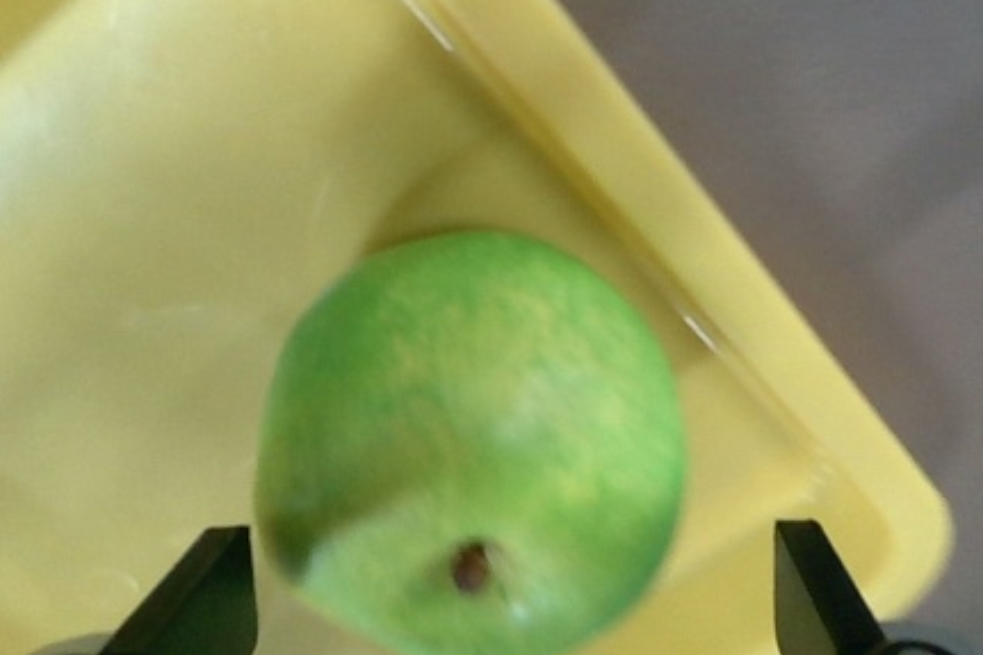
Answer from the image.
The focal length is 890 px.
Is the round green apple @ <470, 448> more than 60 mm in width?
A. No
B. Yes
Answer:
B
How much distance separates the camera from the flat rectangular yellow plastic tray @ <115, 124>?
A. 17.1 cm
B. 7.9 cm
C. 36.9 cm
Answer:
A
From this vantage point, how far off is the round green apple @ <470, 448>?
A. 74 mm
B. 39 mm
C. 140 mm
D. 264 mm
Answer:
C
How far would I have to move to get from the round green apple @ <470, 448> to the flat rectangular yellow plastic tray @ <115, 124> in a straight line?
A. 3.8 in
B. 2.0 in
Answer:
A
